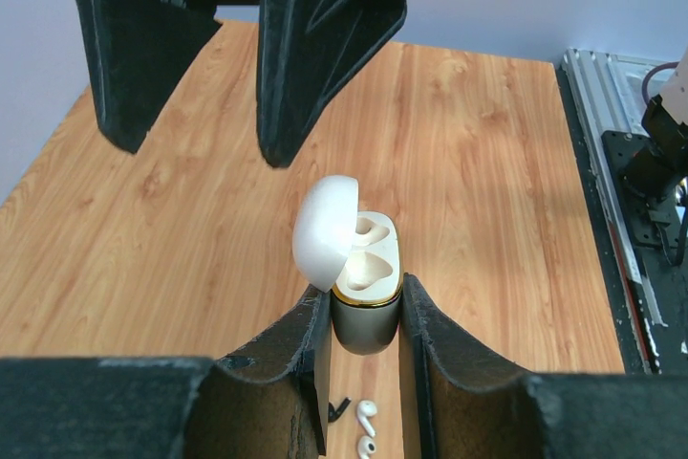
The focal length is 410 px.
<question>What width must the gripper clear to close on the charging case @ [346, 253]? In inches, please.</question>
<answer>1.2 inches</answer>
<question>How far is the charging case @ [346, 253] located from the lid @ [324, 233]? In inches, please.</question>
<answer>0.3 inches</answer>
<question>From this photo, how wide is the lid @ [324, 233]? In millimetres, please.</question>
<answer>17 millimetres</answer>
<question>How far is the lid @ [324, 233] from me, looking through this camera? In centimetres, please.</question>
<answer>11.5 centimetres</answer>
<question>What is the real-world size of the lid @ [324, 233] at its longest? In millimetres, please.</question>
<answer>34 millimetres</answer>
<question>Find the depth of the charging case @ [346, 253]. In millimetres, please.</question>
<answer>117 millimetres</answer>
